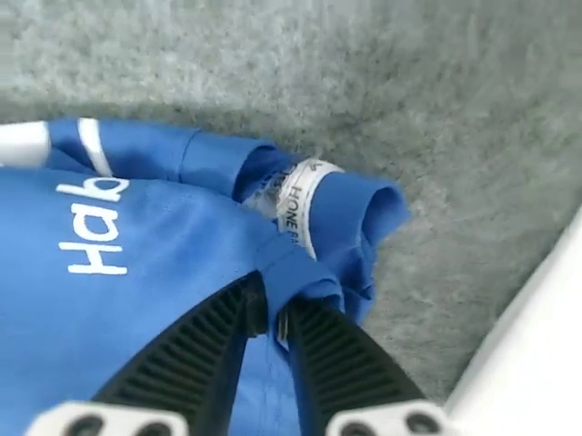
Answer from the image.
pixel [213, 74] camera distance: 5 in
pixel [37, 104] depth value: 6 in
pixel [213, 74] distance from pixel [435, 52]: 3 in
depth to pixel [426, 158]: 6 in
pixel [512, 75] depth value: 5 in
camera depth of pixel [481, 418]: 7 in
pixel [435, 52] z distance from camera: 5 in
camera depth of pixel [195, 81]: 5 in
